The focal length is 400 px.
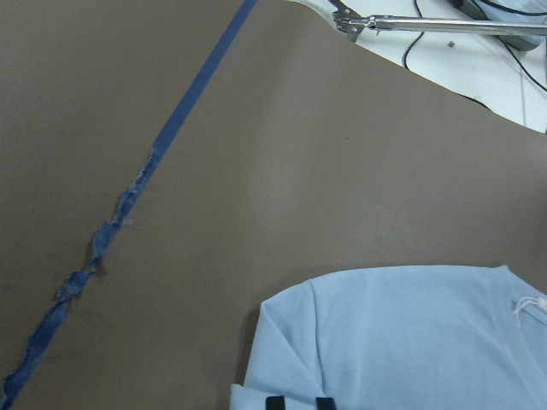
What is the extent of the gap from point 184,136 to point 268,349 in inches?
5.90

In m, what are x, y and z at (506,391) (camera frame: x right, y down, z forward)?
(0.150, 0.119, 0.256)

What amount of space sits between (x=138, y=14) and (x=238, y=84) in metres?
0.097

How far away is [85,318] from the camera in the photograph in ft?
0.663

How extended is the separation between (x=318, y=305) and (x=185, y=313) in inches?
3.12

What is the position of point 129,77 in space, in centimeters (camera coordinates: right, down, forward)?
(-10.1, -9.1, 27.9)

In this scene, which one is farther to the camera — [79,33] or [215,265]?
[79,33]

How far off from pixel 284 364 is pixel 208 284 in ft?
0.200

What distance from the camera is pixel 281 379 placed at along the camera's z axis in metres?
0.201

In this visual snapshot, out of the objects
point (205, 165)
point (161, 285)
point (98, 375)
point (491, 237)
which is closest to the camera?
point (98, 375)

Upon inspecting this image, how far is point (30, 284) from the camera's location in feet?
0.660

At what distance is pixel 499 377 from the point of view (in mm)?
259

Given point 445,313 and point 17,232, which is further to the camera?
point 445,313

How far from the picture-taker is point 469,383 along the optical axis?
25.0cm

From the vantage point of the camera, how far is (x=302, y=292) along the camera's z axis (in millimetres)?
240

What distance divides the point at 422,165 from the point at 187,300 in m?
0.219

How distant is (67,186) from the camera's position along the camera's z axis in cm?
23.0

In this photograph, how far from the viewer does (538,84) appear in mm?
652

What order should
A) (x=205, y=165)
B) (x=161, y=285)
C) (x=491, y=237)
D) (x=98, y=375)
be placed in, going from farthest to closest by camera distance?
(x=491, y=237)
(x=205, y=165)
(x=161, y=285)
(x=98, y=375)

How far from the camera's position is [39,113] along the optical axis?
246mm

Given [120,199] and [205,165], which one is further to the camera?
[205,165]

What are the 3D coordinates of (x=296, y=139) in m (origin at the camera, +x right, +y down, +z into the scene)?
(0.017, -0.051, 0.300)
